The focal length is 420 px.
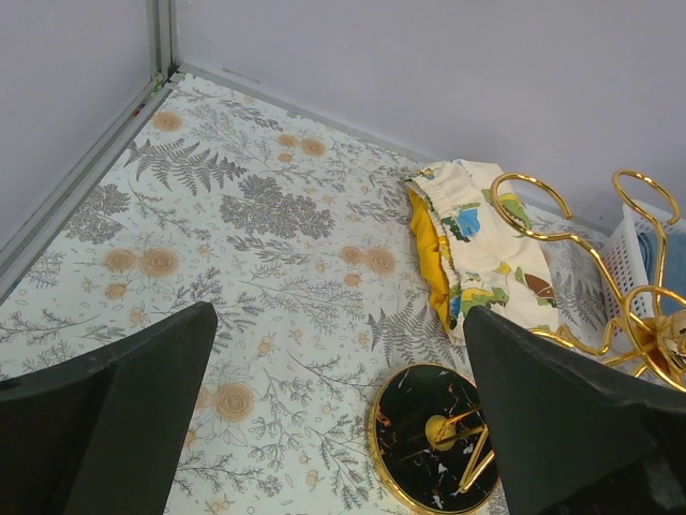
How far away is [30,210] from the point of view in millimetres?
471

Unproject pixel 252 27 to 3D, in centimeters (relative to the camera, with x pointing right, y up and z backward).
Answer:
(-14.0, 35.4, -62.0)

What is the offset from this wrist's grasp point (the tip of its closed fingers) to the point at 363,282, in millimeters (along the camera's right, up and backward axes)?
(27, -7, -392)

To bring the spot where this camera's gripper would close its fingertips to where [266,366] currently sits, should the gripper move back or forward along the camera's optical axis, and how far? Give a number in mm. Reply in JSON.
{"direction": "forward", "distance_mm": 295}

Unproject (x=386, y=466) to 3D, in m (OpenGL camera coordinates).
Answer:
(0.040, -0.198, -0.405)

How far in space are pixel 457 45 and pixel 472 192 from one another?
0.21 meters

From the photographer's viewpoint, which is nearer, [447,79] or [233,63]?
[447,79]

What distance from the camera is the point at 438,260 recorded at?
0.55 m

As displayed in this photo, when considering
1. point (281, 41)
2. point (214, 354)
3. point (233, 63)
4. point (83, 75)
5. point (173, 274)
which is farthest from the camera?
point (233, 63)

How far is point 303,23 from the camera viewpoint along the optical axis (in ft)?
1.97

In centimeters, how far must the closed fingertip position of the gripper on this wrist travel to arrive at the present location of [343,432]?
32.3

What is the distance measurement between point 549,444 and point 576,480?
0.01m

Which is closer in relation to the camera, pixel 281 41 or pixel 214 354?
pixel 214 354

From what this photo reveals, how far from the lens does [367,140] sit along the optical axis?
706 millimetres

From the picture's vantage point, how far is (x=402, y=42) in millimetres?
596

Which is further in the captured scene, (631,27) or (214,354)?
(631,27)

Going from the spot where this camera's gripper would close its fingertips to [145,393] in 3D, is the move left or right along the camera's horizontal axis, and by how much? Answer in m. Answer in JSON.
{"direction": "left", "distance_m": 0.045}

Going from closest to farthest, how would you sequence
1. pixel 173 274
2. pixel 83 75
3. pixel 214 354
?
pixel 214 354 < pixel 173 274 < pixel 83 75

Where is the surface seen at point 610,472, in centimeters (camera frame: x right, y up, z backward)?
(4.5, -3.6, -7.0)

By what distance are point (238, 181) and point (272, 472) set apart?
36.5 centimetres

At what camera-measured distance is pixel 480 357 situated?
135 millimetres

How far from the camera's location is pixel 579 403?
79mm

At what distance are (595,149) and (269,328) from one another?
592 mm

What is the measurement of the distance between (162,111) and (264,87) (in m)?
0.18

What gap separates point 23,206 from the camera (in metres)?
0.47

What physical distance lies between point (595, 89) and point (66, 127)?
71.5 cm

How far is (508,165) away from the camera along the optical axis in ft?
2.39
